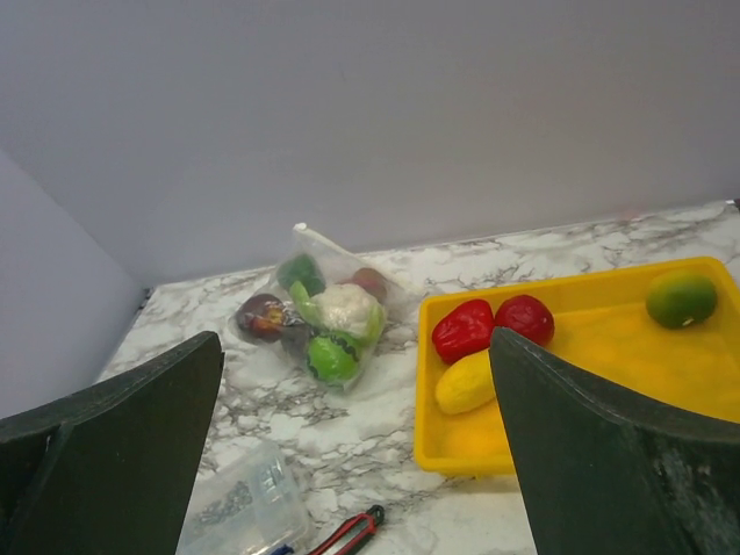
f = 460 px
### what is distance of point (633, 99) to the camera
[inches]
23.5 inches.

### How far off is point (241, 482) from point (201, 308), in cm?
41.8 centimeters.

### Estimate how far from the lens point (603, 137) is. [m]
0.643 meters.

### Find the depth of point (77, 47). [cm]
67.0 centimeters.

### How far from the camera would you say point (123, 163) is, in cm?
81.6 centimeters.

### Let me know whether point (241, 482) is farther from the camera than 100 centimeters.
No.

